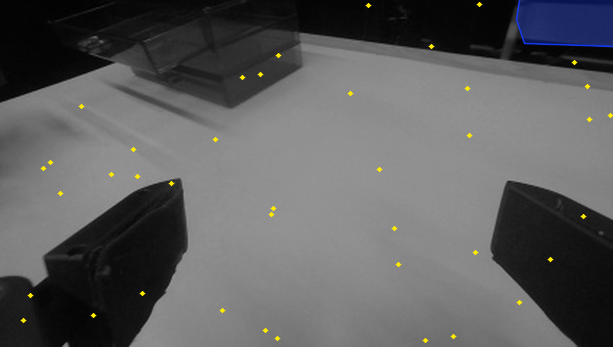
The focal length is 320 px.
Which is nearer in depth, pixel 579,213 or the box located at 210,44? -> pixel 579,213
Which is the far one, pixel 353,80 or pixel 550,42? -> pixel 550,42
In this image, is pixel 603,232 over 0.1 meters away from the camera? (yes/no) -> no
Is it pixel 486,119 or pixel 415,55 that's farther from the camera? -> pixel 415,55
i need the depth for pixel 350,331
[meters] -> roughly 0.162 meters
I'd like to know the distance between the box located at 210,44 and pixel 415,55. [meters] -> roughly 0.276 meters
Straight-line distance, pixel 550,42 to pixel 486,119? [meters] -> roughly 1.322 meters
